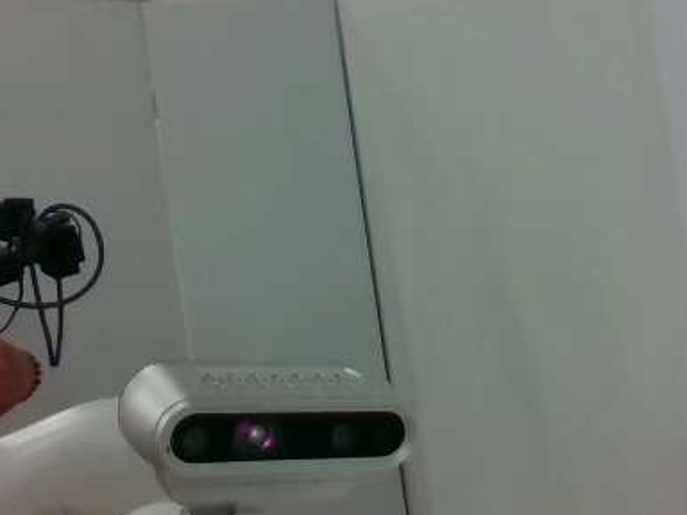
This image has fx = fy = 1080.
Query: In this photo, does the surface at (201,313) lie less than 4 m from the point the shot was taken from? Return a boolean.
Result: True
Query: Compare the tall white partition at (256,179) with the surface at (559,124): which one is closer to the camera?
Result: The surface at (559,124)
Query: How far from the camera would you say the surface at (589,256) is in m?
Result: 1.25 m
